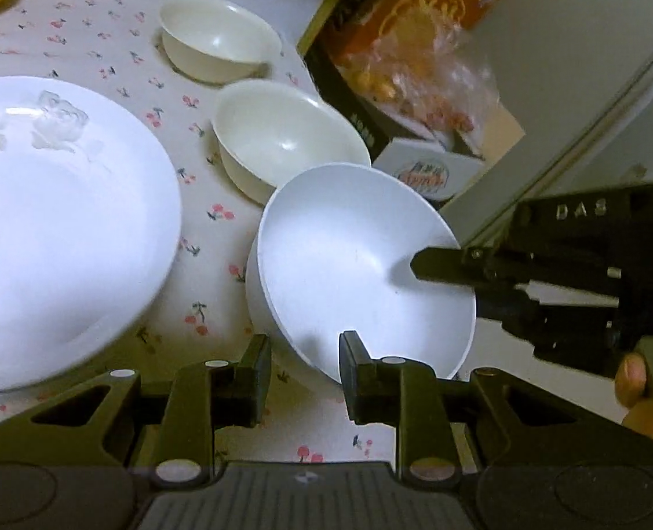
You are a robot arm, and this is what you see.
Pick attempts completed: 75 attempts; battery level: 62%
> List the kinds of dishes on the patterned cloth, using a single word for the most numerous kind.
Bowls
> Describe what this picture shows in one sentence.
Black gripper jaws are around a white bowl on a cherry-patterned tablecloth, with two more bowls, a white plate and an open box nearby.
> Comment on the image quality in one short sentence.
The image is somewhat soft and grainy, but the main objects are clear.
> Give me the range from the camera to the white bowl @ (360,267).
approx. 22.5 cm
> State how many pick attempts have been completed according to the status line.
75 attempts
